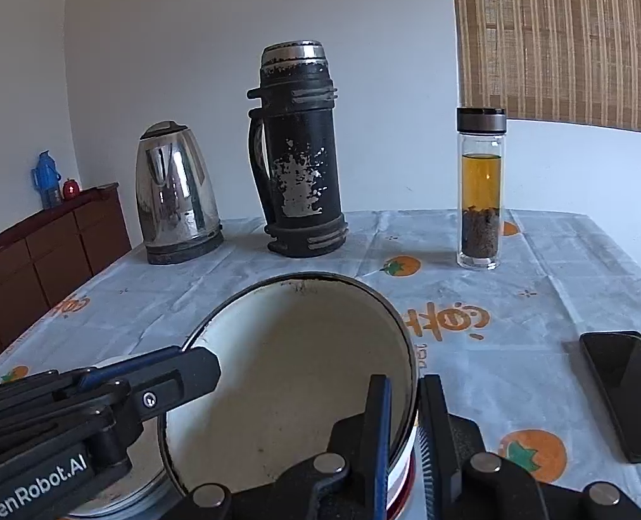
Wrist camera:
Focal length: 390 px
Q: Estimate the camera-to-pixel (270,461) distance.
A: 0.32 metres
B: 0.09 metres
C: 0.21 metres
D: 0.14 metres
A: D
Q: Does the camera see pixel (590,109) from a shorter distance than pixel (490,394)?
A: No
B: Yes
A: A
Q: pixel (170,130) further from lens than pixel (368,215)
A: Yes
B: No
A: B
